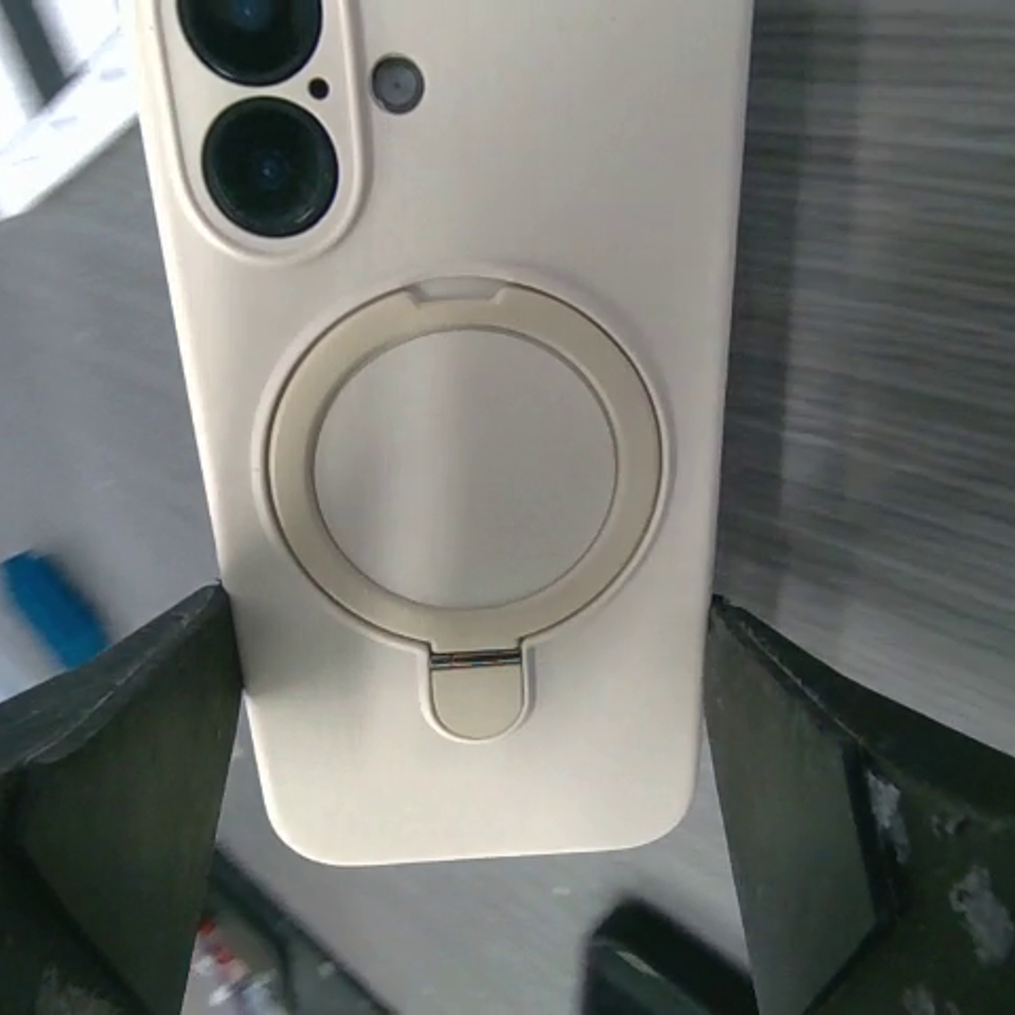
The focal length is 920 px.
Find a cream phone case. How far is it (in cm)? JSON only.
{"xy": [453, 343], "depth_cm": 12.0}
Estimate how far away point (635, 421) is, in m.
0.126
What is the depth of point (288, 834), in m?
0.159
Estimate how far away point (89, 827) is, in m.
0.087
